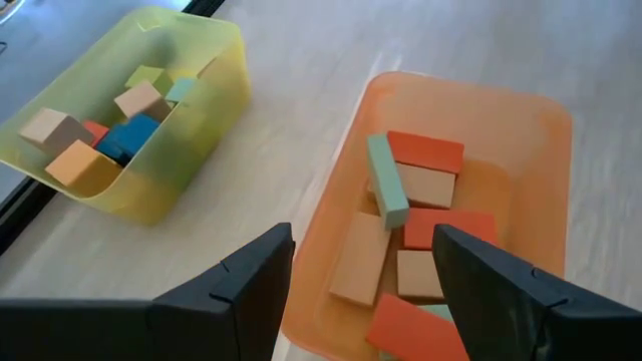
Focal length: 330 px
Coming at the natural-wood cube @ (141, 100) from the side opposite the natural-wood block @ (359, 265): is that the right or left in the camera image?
Left
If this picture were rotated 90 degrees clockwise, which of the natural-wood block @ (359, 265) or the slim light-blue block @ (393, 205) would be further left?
The natural-wood block
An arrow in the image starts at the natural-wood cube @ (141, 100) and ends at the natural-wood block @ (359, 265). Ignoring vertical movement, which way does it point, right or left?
Right
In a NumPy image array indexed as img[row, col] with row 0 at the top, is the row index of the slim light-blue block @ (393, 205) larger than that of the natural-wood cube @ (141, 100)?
Yes
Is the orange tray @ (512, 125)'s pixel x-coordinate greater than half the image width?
Yes
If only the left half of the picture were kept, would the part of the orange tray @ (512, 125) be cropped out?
Yes
